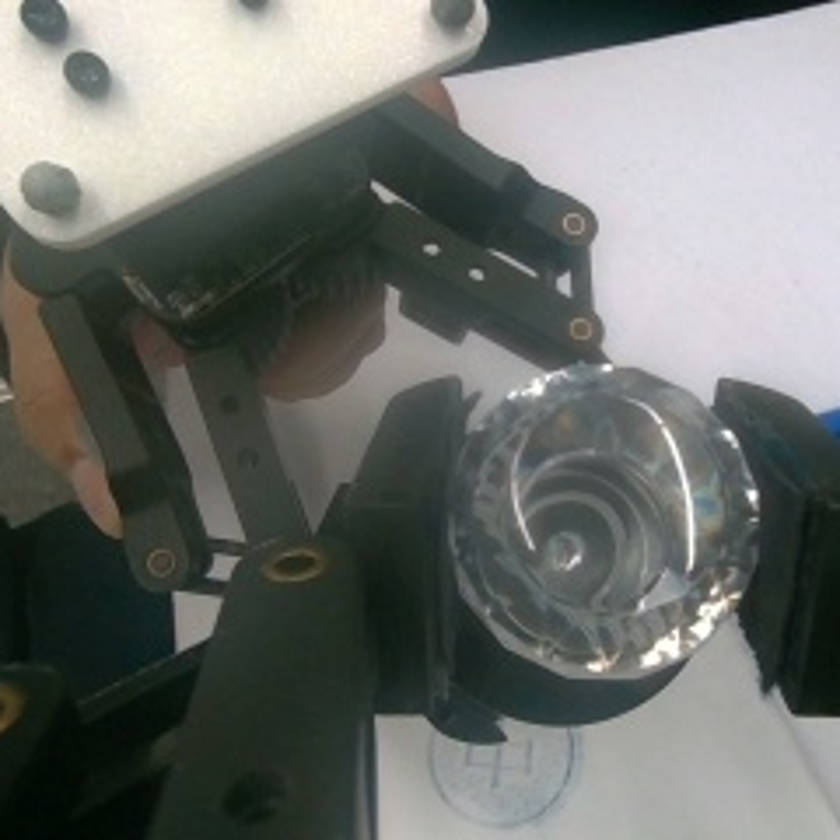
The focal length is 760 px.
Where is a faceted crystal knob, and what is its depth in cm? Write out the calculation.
Location: (603, 491)
Endpoints: (605, 369), (605, 677)
Size in pixels = 677 - 369 = 308 px
Real size: about 3.3 cm
Distance = focal length * real size / size in pixels = 760 * 3.3 / 308 = 8.1 cm
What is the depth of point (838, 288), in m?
0.32
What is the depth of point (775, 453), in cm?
8.7
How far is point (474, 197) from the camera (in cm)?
15.1
